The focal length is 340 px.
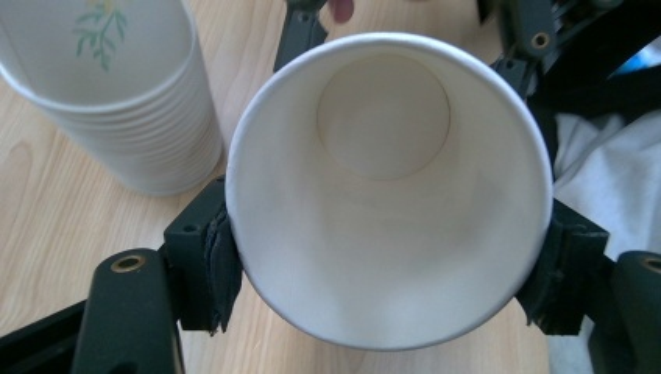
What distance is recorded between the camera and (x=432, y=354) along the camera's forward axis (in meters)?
0.203

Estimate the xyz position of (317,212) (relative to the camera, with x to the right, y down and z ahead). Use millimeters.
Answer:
(-4, 9, 114)

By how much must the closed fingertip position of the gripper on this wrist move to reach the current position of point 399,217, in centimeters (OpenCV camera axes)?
(1.5, 0.5, 0.9)

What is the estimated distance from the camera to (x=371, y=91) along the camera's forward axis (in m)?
0.114

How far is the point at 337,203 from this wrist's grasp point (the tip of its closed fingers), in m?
0.014

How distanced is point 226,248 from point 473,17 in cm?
33.9

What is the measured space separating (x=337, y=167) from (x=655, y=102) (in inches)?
12.80

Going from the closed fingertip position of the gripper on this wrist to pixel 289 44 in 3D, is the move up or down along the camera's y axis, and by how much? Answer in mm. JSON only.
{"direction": "up", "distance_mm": 58}

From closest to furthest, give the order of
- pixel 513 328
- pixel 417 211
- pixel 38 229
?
pixel 417 211, pixel 38 229, pixel 513 328

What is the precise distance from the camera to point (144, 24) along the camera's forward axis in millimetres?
111

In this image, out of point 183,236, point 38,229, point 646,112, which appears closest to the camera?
point 183,236

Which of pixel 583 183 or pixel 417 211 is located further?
pixel 583 183

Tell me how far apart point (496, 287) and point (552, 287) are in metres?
0.012

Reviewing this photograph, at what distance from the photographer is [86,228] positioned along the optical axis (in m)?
0.197

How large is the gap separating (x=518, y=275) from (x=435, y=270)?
0.077ft

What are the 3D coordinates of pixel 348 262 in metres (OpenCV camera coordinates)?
(0.006, 0.023, 0.103)

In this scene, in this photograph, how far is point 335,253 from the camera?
4.13 inches

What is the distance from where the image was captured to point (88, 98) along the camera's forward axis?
0.394ft

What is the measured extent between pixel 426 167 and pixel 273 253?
7.3cm

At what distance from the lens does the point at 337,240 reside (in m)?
0.110

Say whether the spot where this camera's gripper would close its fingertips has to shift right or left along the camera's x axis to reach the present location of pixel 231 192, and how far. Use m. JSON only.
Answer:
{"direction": "left", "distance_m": 0.033}

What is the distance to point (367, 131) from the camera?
12.8 centimetres

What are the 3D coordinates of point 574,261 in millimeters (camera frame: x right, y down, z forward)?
(51, 15, 69)

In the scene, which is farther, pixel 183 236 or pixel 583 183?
pixel 583 183

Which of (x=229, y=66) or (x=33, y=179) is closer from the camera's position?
(x=33, y=179)

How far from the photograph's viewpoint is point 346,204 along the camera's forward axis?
126mm

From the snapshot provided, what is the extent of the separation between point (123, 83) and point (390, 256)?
0.364 ft
